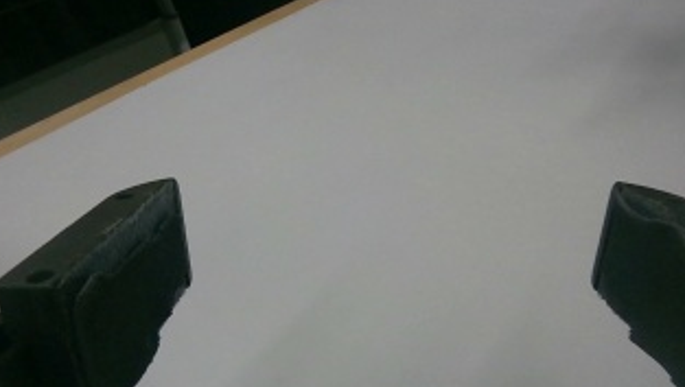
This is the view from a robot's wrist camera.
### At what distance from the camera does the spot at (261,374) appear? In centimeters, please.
17.6

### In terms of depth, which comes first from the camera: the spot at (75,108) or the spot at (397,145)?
spot at (397,145)

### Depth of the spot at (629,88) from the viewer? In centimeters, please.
29.5

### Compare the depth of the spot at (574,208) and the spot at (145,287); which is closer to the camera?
spot at (145,287)

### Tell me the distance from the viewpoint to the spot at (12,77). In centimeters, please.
150.1

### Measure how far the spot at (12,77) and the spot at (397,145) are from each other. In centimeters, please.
163.5

